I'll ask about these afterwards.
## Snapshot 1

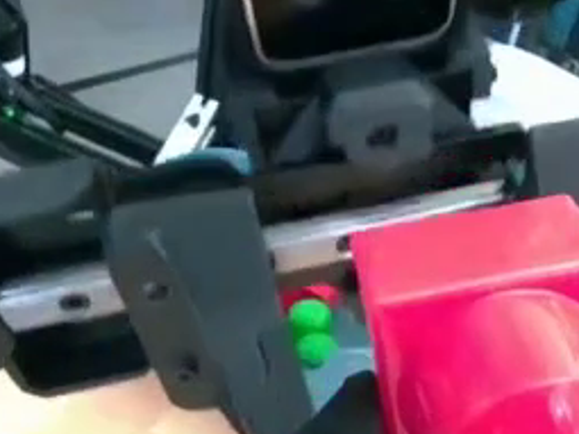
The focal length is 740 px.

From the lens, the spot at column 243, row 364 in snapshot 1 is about 13.2 cm away.
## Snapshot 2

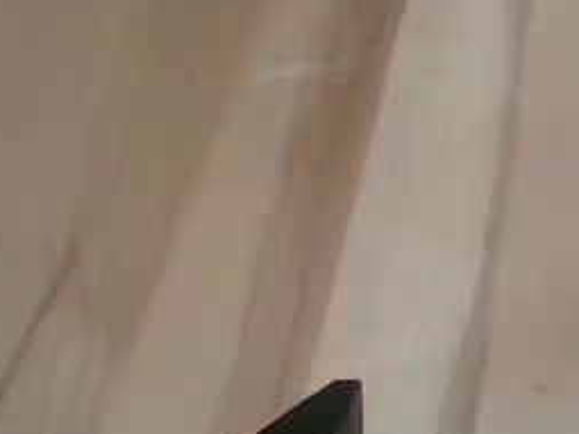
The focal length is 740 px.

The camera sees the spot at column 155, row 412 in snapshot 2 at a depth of 19.1 cm.
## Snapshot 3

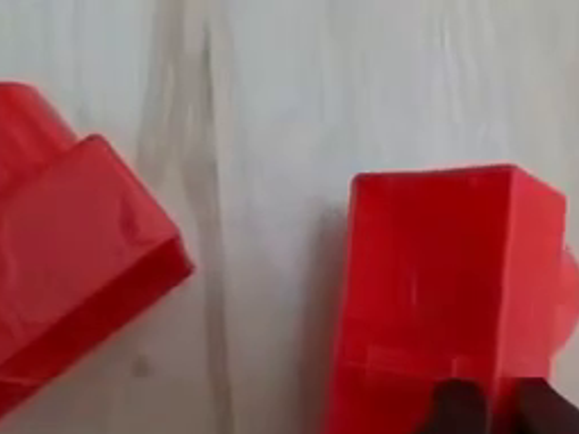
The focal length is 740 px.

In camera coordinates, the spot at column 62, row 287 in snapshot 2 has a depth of 20.8 cm.
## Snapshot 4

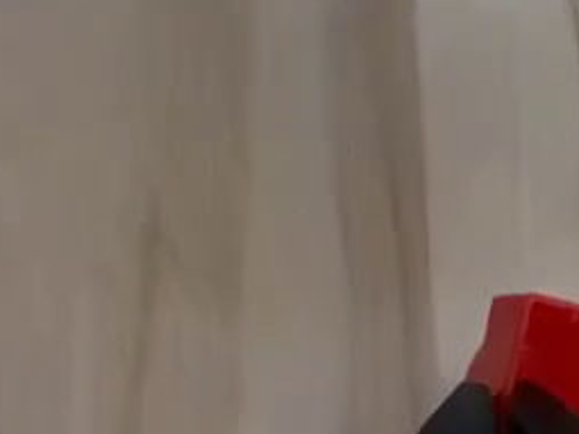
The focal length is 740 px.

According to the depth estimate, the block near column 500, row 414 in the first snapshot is 6.0 cm from the camera.
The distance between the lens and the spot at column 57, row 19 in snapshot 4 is 23.7 cm.
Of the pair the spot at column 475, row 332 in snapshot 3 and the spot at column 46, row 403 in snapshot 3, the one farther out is the spot at column 46, row 403 in snapshot 3.
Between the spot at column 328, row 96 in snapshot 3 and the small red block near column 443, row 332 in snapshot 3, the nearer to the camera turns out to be the small red block near column 443, row 332 in snapshot 3.
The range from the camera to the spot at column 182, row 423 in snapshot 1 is 41.0 cm.
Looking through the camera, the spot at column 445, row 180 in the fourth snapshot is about 17.8 cm away.
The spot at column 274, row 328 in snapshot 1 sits 13.5 cm from the camera.
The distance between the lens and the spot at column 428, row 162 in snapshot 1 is 16.6 cm.
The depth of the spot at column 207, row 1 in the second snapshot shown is 26.6 cm.
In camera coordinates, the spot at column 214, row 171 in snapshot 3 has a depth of 14.0 cm.
